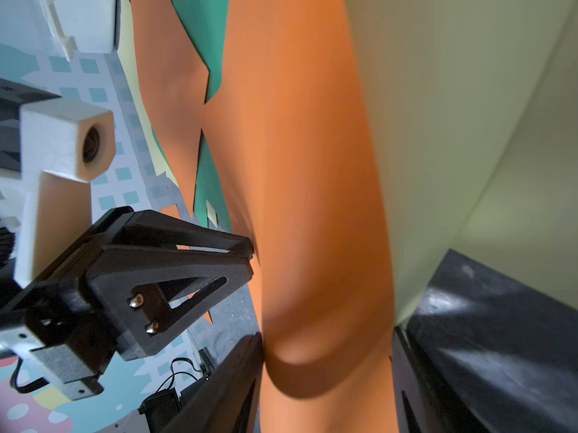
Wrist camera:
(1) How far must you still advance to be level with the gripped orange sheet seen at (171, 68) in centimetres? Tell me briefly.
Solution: Still 18 cm.
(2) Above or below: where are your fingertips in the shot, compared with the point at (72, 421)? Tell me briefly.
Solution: In the shot, the fingertips are above the point at (72, 421).
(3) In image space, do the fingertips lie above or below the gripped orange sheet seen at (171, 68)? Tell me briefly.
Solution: The fingertips appear below the gripped orange sheet seen at (171, 68) in the photo.
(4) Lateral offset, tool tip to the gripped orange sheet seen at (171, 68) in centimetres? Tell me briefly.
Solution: I'd say 13 cm to the left.
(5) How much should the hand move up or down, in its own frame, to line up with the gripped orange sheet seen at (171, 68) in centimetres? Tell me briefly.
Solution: I'd say 10 cm up.
